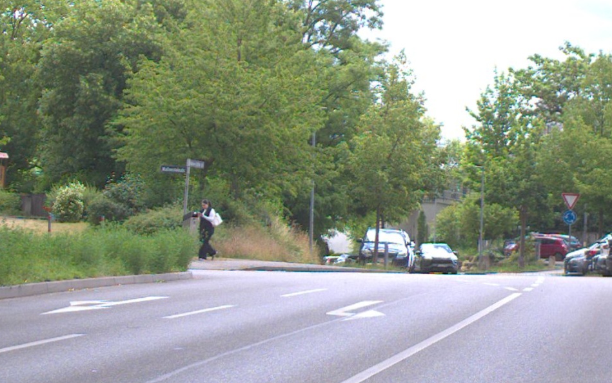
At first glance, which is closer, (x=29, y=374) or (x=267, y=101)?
(x=29, y=374)

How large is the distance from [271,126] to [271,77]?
1680 mm

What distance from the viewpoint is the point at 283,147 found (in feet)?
220

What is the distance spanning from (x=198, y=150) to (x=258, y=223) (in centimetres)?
453

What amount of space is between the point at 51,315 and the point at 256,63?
44235 millimetres

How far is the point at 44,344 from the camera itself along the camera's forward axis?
18188 mm

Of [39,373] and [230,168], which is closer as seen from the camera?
[39,373]

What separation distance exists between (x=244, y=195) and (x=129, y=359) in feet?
171

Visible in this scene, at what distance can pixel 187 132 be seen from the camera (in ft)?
212

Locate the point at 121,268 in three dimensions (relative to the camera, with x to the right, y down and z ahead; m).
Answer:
(-2.60, 1.07, 31.09)

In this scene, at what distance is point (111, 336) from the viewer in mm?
19357

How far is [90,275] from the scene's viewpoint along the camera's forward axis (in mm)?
29303

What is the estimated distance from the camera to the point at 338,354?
17.7 m

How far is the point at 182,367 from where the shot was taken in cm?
1619

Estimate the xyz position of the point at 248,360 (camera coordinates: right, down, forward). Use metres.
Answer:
(-0.44, 1.28, 16.88)

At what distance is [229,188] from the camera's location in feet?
227

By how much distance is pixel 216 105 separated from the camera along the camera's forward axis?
65841 mm

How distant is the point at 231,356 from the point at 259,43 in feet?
188

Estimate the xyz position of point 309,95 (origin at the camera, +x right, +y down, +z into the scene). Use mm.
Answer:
(107, -3285, 75940)

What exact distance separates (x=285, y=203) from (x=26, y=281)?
2014 inches
